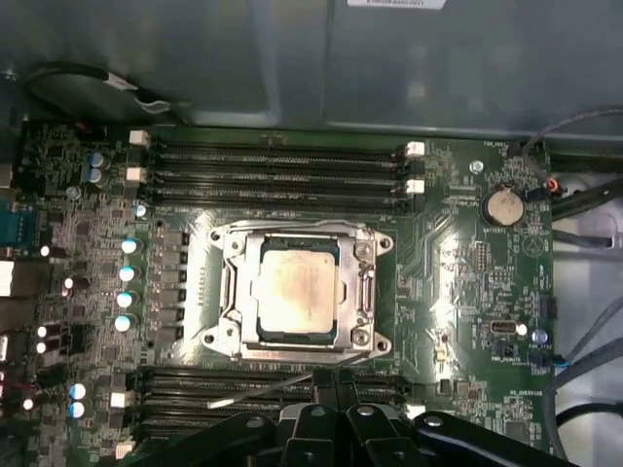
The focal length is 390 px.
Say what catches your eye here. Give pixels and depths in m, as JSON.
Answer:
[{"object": "cpu", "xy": [297, 288], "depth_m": 0.205}]

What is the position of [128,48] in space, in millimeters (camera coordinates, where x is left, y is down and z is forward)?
(73, -77, 155)

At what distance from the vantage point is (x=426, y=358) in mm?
210

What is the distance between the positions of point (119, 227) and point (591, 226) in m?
0.281

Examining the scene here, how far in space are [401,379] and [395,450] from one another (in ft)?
0.403

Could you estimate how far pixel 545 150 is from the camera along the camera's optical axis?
0.223 metres

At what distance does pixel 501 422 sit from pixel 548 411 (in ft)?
0.079

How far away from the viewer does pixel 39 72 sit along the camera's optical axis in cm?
16.1

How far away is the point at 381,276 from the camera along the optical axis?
0.214 m

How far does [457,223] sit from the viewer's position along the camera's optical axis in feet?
0.714

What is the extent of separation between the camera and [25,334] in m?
0.204

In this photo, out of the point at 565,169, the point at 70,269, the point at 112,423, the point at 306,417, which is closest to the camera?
the point at 306,417

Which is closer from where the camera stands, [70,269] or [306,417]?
[306,417]

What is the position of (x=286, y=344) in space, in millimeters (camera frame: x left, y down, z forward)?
(12, 56, 204)

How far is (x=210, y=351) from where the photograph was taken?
208 mm

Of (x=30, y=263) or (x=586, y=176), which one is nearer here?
(x=30, y=263)

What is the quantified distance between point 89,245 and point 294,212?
0.379 feet

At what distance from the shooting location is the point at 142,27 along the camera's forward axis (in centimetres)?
14.2
